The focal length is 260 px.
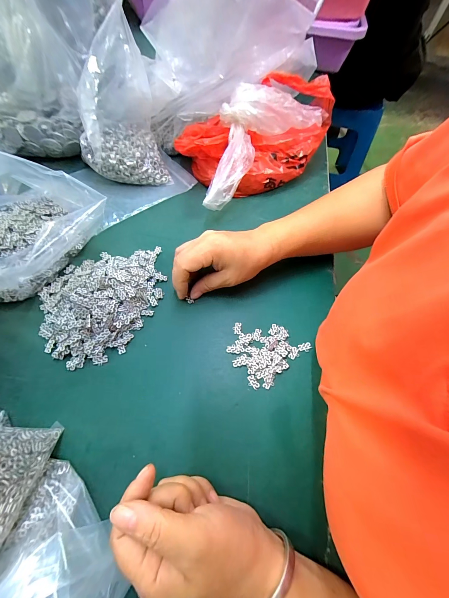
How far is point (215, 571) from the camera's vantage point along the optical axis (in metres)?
0.155

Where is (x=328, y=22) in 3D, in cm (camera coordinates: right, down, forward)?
(20.9, -55.8, 51.7)

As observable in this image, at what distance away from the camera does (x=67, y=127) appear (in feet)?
1.381

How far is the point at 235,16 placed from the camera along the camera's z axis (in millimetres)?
306

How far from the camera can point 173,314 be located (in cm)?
31.9

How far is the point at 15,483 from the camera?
0.622 ft

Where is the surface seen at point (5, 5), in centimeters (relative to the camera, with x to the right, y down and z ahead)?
(-28.5, -38.3, 34.6)

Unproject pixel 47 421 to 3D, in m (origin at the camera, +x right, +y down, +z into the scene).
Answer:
(-0.173, 0.120, 0.261)

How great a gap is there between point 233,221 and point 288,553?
37.0cm

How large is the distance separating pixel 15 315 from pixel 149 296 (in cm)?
15.5

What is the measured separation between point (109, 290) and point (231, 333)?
15.1 cm

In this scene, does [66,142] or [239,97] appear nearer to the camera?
[239,97]

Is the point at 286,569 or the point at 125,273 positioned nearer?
the point at 286,569

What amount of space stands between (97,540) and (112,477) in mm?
44

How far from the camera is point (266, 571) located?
169 millimetres

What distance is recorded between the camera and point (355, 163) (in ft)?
3.887

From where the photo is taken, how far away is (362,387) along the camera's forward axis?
0.178 meters

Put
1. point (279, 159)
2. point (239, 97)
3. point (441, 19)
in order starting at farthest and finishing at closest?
point (441, 19), point (279, 159), point (239, 97)

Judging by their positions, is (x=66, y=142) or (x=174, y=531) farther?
(x=66, y=142)

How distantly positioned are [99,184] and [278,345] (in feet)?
1.242

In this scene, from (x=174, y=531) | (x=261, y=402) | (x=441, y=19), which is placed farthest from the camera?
(x=441, y=19)

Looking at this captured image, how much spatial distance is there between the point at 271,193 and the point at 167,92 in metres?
0.213

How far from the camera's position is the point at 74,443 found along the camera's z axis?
9.93 inches
